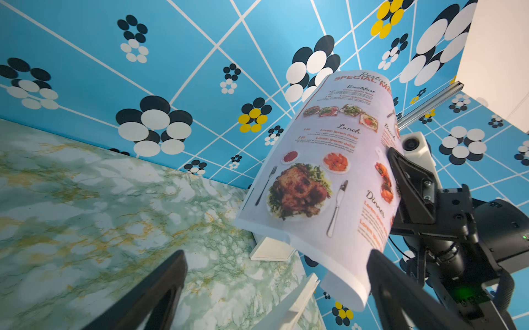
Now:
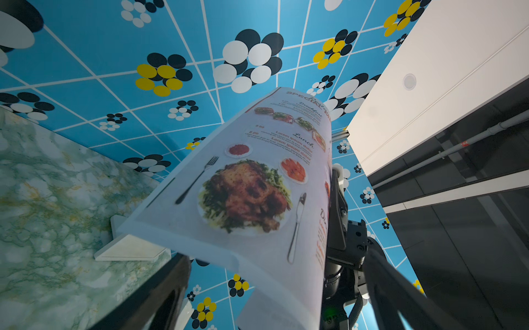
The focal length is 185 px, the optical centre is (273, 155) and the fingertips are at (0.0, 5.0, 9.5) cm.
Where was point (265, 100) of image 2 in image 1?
[313, 98]
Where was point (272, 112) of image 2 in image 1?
[318, 109]
